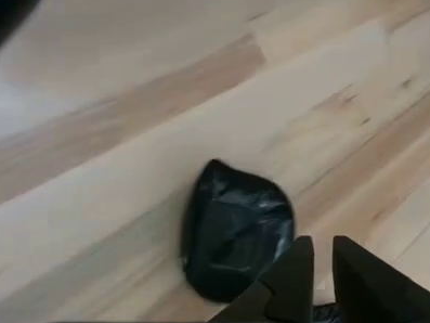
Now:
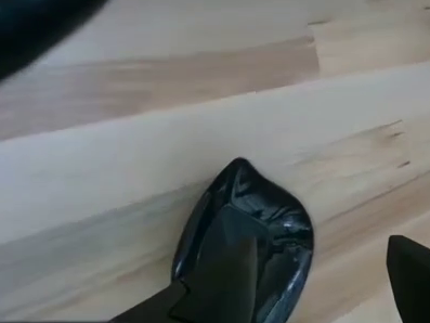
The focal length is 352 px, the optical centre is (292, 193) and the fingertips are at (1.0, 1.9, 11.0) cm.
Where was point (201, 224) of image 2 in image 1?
[195, 221]
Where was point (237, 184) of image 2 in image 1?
[216, 185]
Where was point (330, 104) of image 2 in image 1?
[283, 88]
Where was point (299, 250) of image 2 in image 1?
[279, 222]
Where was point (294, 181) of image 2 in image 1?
[265, 165]
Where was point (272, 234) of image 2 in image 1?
[256, 215]
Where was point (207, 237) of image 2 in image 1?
[202, 231]
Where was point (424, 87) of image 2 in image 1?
[367, 48]
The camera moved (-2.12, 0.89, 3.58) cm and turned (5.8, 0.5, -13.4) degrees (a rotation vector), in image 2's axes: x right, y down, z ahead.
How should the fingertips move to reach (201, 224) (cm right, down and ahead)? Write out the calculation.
In image 1: (195, 221)
Lens distortion: small
Without the rotation = (195, 221) rotated by (-5.8, -0.5, 13.4) degrees = (183, 233)
Disparity in x = 183 - 201 = -18 px
Pixels from centre = 183 - 292 = -109 px
Depth = (focal length * move right - pixels from centre * move ahead) / disparity = (352 * (-2.12) - (-109) * 3.58) / (-18) = (-746.24 - (-390.22)) / (-18) = -356.02 / (-18) = 19.8 cm
Right of the camera = (x - centre x) * depth / focal length = (201 - 292) * 19.8 / 352 = -5.1 cm
Down from the camera = (y - centre y) * depth / focal length = (224 - 193) * 19.8 / 352 = 1.7 cm
From the fingertips = (right, down, depth) - fingertips = (-5.1, 1.7, 19.8) - (1.0, 1.9, 11.0) = (-6.1, -0.2, 8.8) cm
If I closed now, would that point be between the fingertips? no
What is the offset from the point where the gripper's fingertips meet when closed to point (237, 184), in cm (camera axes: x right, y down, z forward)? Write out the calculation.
In image 1: (216, 185)
Lens distortion: small
Without the rotation = (216, 185) rotated by (-5.8, -0.5, 13.4) degrees = (213, 203)
Disparity in x = 213 - 237 = -24 px
Pixels from centre = 213 - 292 = -79 px
Depth = (focal length * move right - pixels from centre * move ahead) / disparity = (352 * (-2.12) - (-79) * 3.58) / (-24) = (-746.24 - (-282.82)) / (-24) = -463.42 / (-24) = 19.3 cm
Right of the camera = (x - centre x) * depth / focal length = (237 - 292) * 19.3 / 352 = -3.0 cm
Down from the camera = (y - centre y) * depth / focal length = (184 - 193) * 19.3 / 352 = -0.5 cm
From the fingertips = (right, down, depth) - fingertips = (-3.0, -0.5, 19.3) - (1.0, 1.9, 11.0) = (-4.0, -2.4, 8.3) cm
If I closed now, would that point be between the fingertips? no
